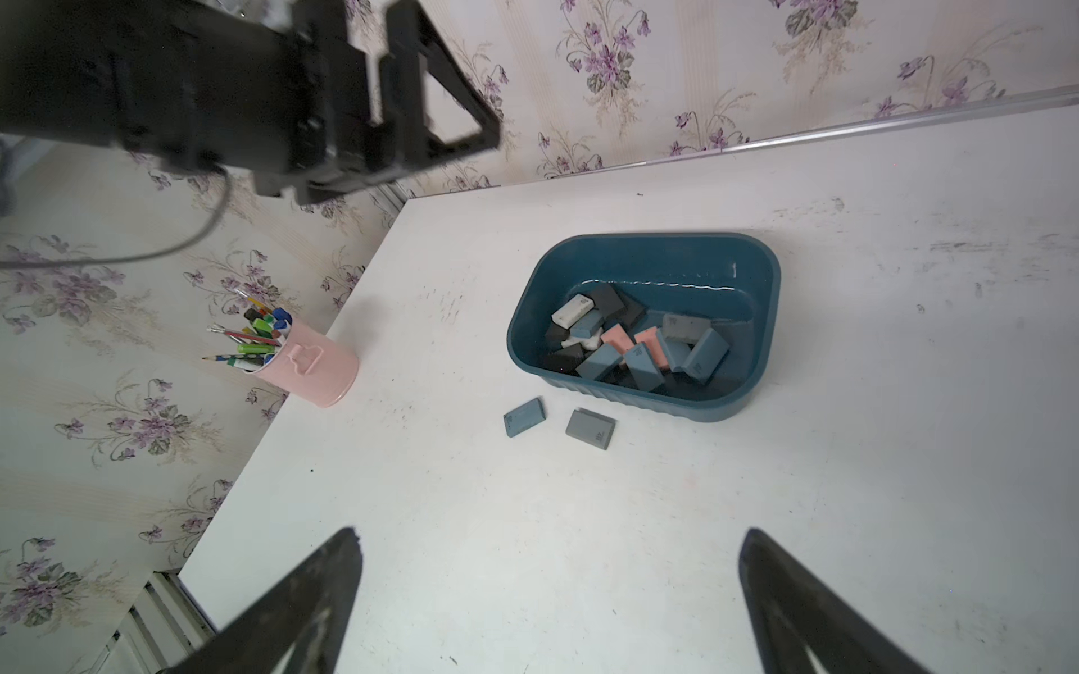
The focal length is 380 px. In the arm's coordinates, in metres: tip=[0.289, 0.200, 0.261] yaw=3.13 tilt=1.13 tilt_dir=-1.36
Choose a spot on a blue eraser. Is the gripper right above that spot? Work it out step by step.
Blue eraser: at (713, 347)
Where the gripper would land: (689, 601)
Gap right in the picture ~ 0.064 m
Gap up in the picture ~ 0.183 m
Picture right, in the arm's axes = (cos(yaw), sin(yaw)) = (cos(3.13), sin(3.13)) = (-1.000, 0.012)
Picture up, in the arm's axes = (-sin(yaw), cos(yaw)) = (-0.012, -1.000)
Move = gap right * picture right + gap up * picture up = 0.064 * (-1.000, 0.012) + 0.183 * (-0.012, -1.000) = (-0.066, -0.182) m
New position = tip + move = (0.289, 0.200) + (-0.066, -0.182) = (0.223, 0.018) m
Length of the move = sqrt((-0.066)**2 + (-0.182)**2) = 0.194 m
Lined up (within 0.02 m)? 0.194 >= 0.02, so no
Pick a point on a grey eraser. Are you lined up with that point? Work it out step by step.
Grey eraser: at (590, 427)
Where the gripper would land: (689, 601)
Gap right in the picture ~ -0.064 m
Gap up in the picture ~ 0.135 m
Picture right, in the arm's axes = (cos(yaw), sin(yaw)) = (cos(3.13), sin(3.13)) = (-1.000, 0.012)
Picture up, in the arm's axes = (-sin(yaw), cos(yaw)) = (-0.012, -1.000)
Move = gap right * picture right + gap up * picture up = -0.064 * (-1.000, 0.012) + 0.135 * (-0.012, -1.000) = (0.062, -0.136) m
New position = tip + move = (0.289, 0.200) + (0.062, -0.136) = (0.351, 0.064) m
Length of the move = sqrt(0.062**2 + (-0.136)**2) = 0.149 m
Lined up (within 0.02 m)? 0.149 >= 0.02, so no
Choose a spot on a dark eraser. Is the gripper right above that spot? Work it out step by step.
Dark eraser: at (608, 303)
Where the gripper would land: (689, 601)
Gap right in the picture ~ -0.028 m
Gap up in the picture ~ 0.260 m
Picture right, in the arm's axes = (cos(yaw), sin(yaw)) = (cos(3.13), sin(3.13)) = (-1.000, 0.012)
Picture up, in the arm's axes = (-sin(yaw), cos(yaw)) = (-0.012, -1.000)
Move = gap right * picture right + gap up * picture up = -0.028 * (-1.000, 0.012) + 0.260 * (-0.012, -1.000) = (0.025, -0.260) m
New position = tip + move = (0.289, 0.200) + (0.025, -0.260) = (0.314, -0.060) m
Length of the move = sqrt(0.025**2 + (-0.260)**2) = 0.261 m
Lined up (within 0.02 m)? 0.261 >= 0.02, so no
